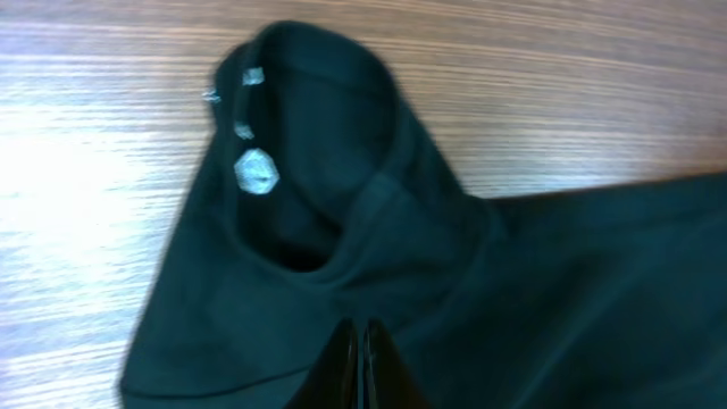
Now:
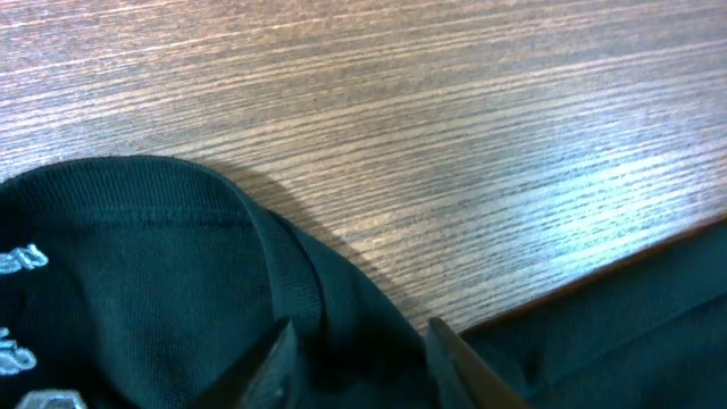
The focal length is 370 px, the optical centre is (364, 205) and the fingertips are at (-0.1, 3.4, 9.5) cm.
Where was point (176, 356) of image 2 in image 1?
[320, 162]
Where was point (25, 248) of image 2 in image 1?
[257, 68]
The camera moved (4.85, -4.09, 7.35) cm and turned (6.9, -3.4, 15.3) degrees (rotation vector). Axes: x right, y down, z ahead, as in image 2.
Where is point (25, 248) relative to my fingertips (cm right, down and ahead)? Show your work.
Same point in image 1: (257, 68)
Lens distortion: small
Corrected for the turn = (257, 68) rotated by (-6.9, 3.4, -15.3) degrees = (258, 146)
Parallax in x = 258 - 25 = 233 px
Pixels from centre = 258 - 364 = -106 px
Depth = (focal length * move right - pixels from centre * move ahead) / parallax = (370 * 4.85 - (-106) * 7.35) / 233 = (1794.5 - (-779.1)) / 233 = 2573.6 / 233 = 11.0 cm
Right of the camera = (x - centre x) * depth / focal length = (25 - 364) * 11.0 / 370 = -10.1 cm
Down from the camera = (y - centre y) * depth / focal length = (248 - 205) * 11.0 / 370 = 1.3 cm
From the fingertips = (right, down, depth) - fingertips = (-10.1, 1.3, 11.0) - (-0.1, 3.4, 9.5) = (-10.0, -2.1, 1.5) cm
Between the fingers? no
